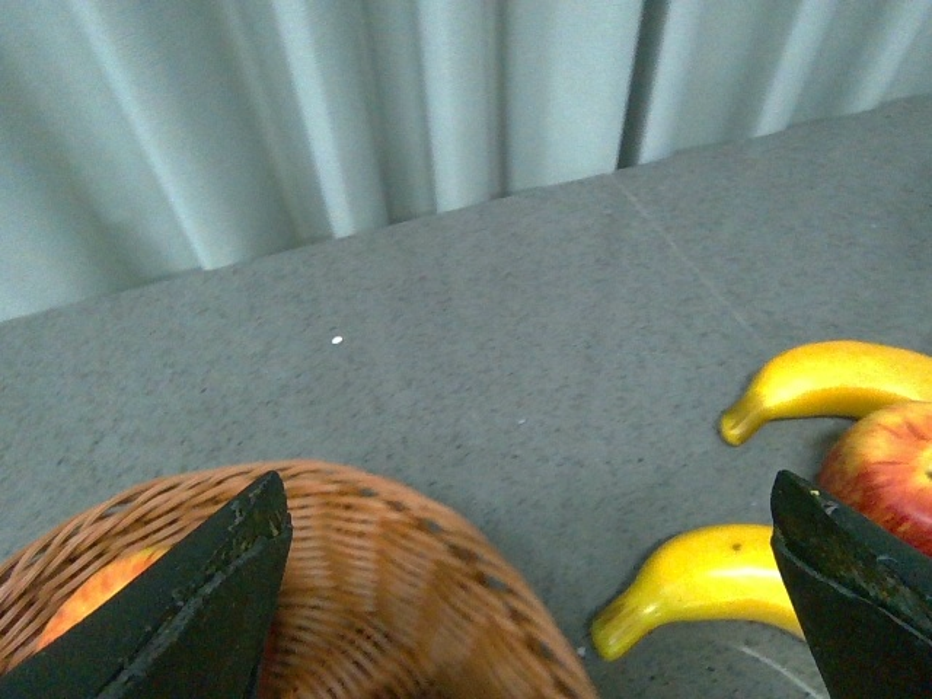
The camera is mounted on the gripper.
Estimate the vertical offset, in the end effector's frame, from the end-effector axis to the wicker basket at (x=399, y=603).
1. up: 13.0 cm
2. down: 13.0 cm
2
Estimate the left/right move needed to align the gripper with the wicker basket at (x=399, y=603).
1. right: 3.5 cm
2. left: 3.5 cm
2
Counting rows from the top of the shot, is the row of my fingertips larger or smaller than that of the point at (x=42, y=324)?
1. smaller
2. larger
2
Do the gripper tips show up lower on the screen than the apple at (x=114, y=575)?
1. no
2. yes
1
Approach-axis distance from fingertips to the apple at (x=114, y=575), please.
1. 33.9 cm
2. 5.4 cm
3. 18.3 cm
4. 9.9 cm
2
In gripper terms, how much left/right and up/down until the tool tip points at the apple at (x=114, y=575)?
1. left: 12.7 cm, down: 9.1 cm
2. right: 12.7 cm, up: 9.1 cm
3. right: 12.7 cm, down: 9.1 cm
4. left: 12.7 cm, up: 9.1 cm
1
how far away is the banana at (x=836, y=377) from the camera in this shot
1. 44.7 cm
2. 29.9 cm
2
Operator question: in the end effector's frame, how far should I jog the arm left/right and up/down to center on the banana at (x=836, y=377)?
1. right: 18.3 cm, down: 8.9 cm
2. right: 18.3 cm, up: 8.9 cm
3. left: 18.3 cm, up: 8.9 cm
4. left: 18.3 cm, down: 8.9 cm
1
